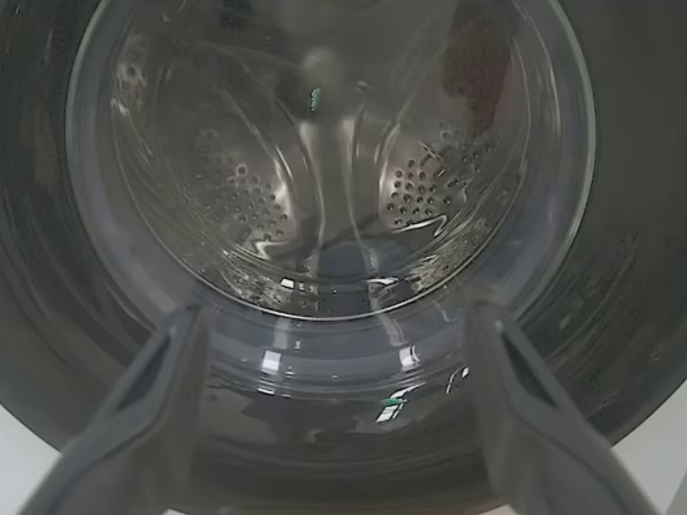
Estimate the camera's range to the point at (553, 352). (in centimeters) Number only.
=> 38.7
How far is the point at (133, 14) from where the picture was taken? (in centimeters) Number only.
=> 32.3
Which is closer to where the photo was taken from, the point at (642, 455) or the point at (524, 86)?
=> point at (524, 86)
